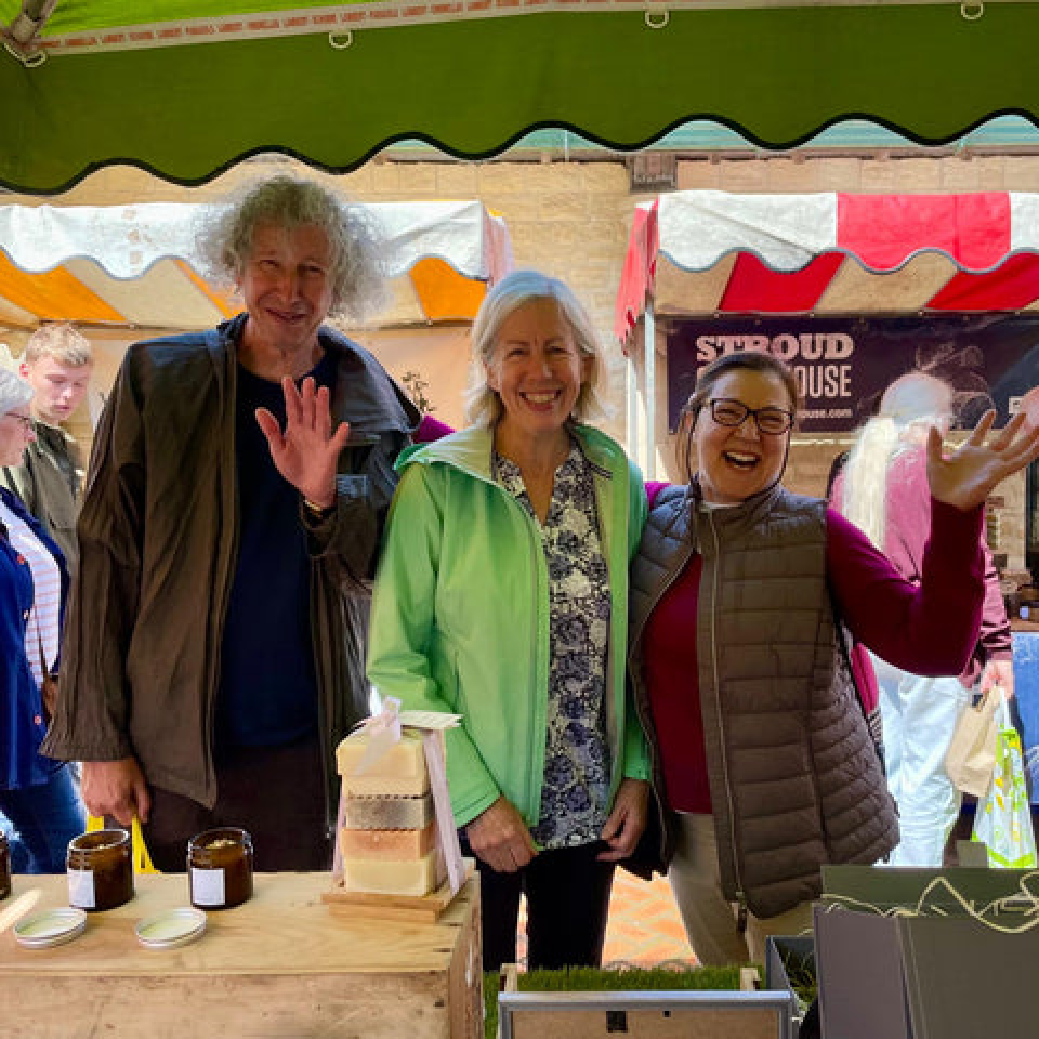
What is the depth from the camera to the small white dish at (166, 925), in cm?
99.6
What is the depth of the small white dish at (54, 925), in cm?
99.2
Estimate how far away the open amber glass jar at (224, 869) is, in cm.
106.9
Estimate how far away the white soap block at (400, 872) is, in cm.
103.3
